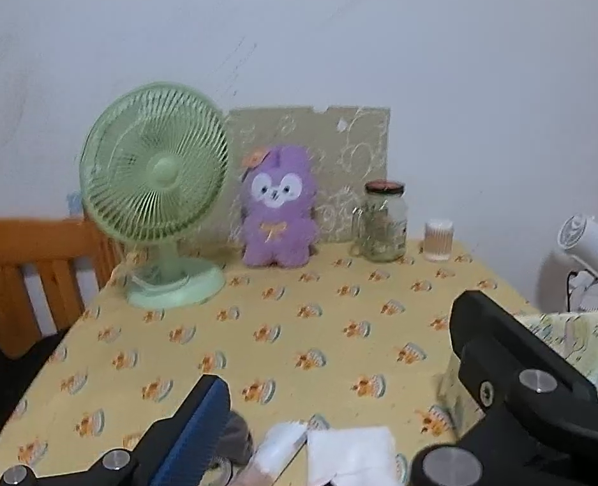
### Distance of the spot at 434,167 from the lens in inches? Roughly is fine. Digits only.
31

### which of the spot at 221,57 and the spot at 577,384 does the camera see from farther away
spot at 221,57

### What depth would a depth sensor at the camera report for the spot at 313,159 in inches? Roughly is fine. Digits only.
31

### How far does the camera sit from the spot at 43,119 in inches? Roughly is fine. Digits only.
27

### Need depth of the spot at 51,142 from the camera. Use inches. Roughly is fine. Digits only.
28

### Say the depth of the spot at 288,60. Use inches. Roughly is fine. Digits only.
28

